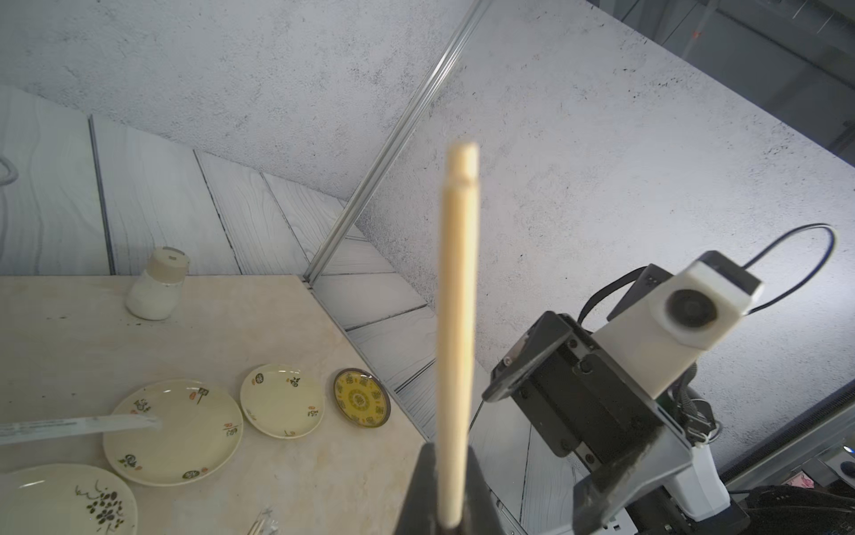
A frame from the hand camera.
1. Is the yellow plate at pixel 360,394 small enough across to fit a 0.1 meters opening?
Nope.
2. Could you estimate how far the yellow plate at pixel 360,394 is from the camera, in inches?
27.3 inches.
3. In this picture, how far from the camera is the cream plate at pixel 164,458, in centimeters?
38.8 centimeters.
